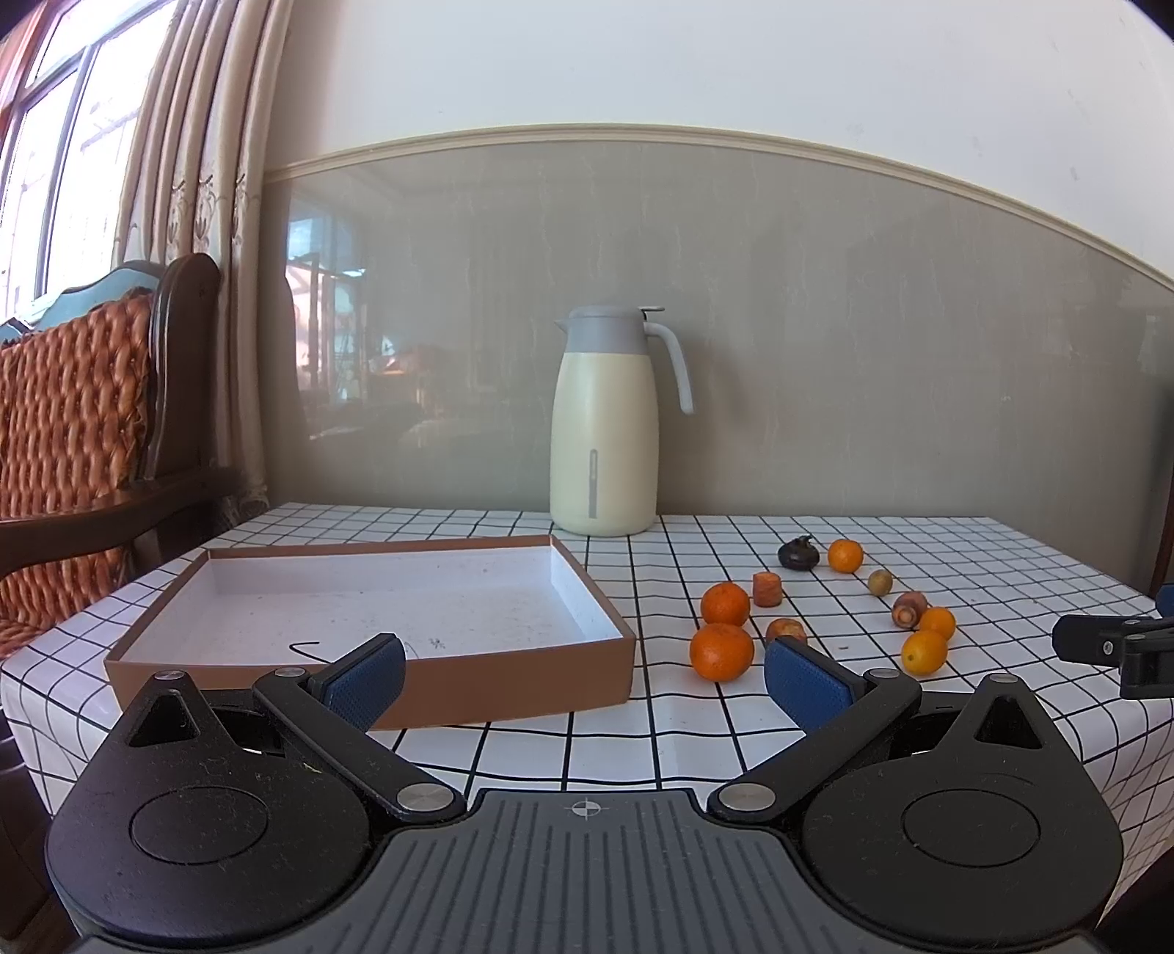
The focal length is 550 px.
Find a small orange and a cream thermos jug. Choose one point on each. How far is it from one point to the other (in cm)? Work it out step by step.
Small orange: at (719, 647), depth: about 34.0 cm
Cream thermos jug: at (605, 428), depth: about 63.0 cm
Difference across the image: about 19.1 cm
Depth difference = 63.0 - 34.0 = 29.0 cm
Total distance = sqrt(difference across the image^2 + depth difference^2) = sqrt(19.1^2 + 29.0^2) = 34.7 cm
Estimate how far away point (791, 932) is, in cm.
3.8
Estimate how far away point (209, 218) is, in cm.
64.9
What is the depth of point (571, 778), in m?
0.259
